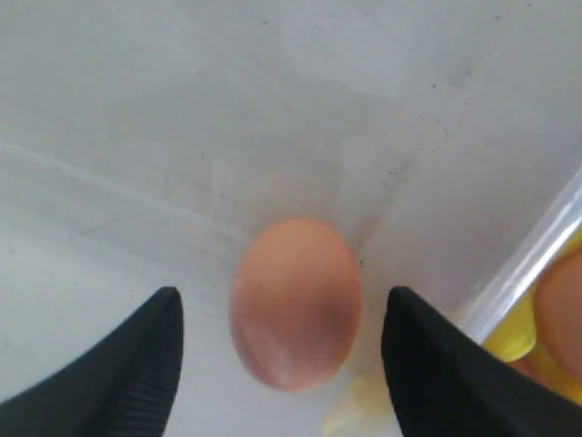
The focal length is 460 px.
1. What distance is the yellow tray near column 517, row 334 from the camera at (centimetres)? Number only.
13.1
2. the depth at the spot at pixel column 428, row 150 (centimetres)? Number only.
14.2
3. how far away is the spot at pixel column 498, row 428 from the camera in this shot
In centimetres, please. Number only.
6.7
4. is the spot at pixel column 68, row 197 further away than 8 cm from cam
Yep
